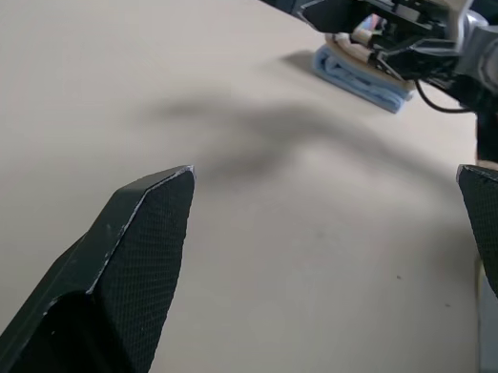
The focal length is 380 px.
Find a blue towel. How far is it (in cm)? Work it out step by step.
Location: (383, 93)
Edge pixels: (314, 56), (404, 103)
Size in the image = sqrt((404 - 314)^2 + (103 - 56)^2) = 102 px
Actual size: about 14.6 cm
Distance = focal length * actual size / size in the image = 380 * 14.6 / 102 = 54.4 cm
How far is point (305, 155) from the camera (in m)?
0.339
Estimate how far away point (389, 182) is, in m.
0.356
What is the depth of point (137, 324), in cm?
6.7
